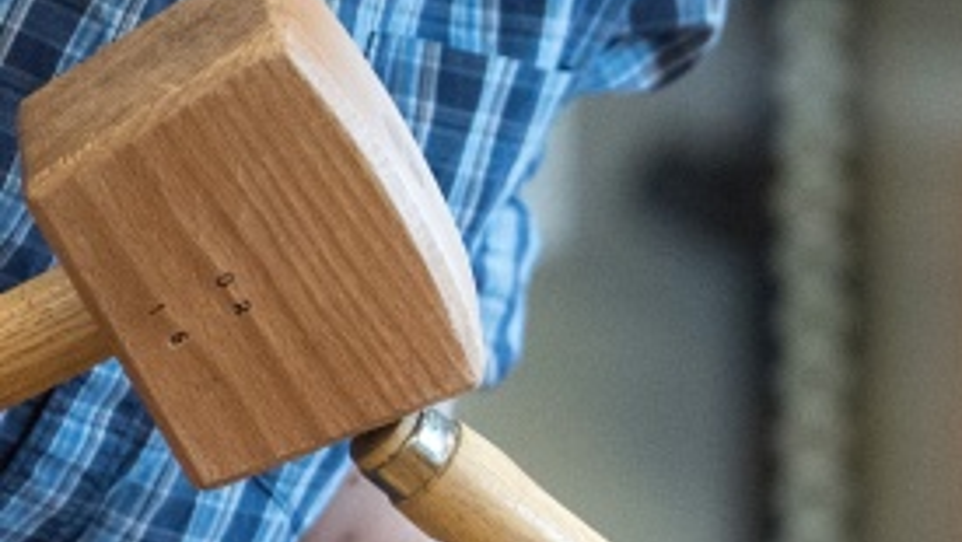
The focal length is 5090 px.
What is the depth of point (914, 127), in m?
3.221
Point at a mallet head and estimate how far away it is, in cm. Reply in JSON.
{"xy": [250, 229], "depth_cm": 123.8}
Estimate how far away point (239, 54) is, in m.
1.219
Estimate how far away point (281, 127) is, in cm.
122.4
